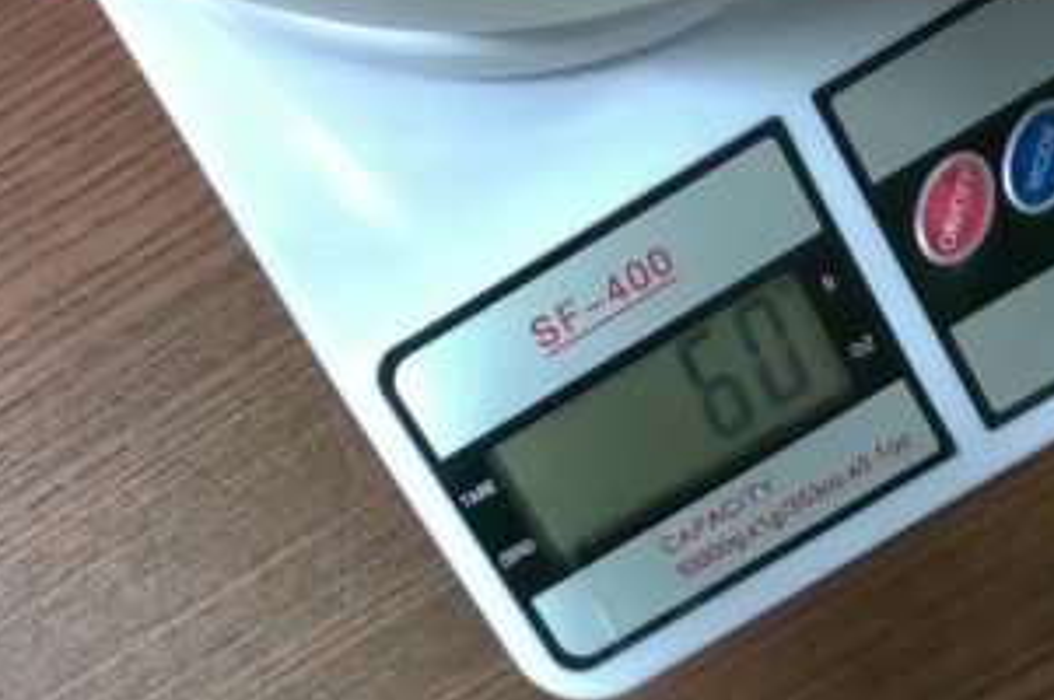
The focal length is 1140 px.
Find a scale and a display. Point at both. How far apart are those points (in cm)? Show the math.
Scale: at (723, 281), depth: about 16.2 cm
Display: at (730, 386), depth: about 16.5 cm
Offset in the image plane: about 1.5 cm
Depth offset = 16.5 - 16.2 = 0.3 cm
Straight-line distance = sqrt(offset in the image plane^2 + depth offset^2) = sqrt(1.5^2 + 0.3^2) = 1.5 cm
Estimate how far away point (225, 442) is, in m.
0.184
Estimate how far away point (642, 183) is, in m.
0.159
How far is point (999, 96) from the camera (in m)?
0.159
